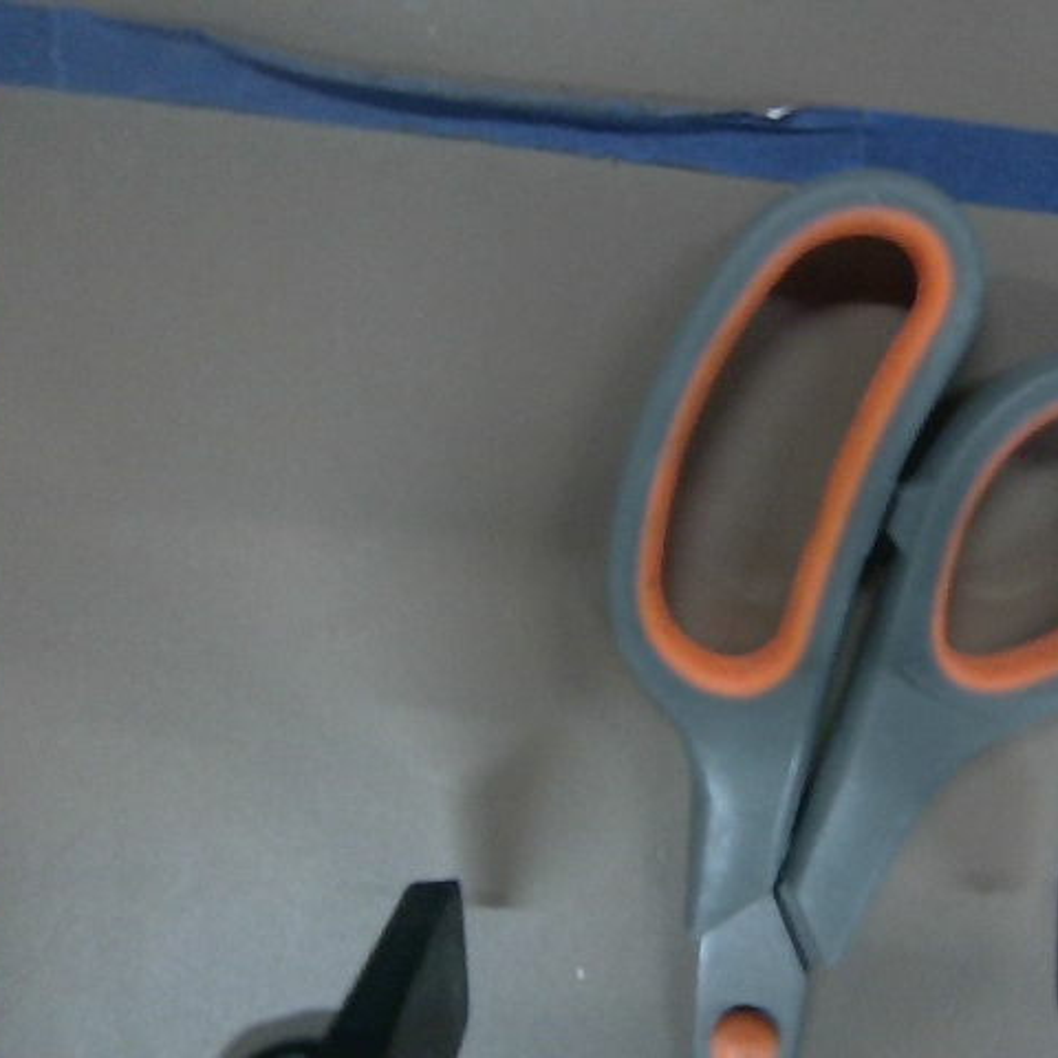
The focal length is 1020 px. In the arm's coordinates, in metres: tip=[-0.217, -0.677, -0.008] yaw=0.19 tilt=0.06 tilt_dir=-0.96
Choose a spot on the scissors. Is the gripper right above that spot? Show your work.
Scissors: pixel (794, 838)
Where the gripper would land: (755, 901)
Gap right in the image ~ 0.004 m
Gap up in the image ~ 0.017 m
Image right, in the arm's axes = (cos(yaw), sin(yaw)) = (cos(0.19), sin(0.19)) = (0.982, 0.189)
Image up, in the arm's axes = (-sin(yaw), cos(yaw)) = (-0.189, 0.982)
Move = gap right * image right + gap up * image up = 0.004 * (0.982, 0.189) + 0.017 * (-0.189, 0.982) = (0.001, 0.017) m
Goal = tip + move = (-0.217, -0.677) + (0.001, 0.017) = (-0.216, -0.660) m
Length of the move = sqrt(0.001**2 + 0.017**2) = 0.017 m
Lined up (within 0.02 m)? 0.017 < 0.02, so yes
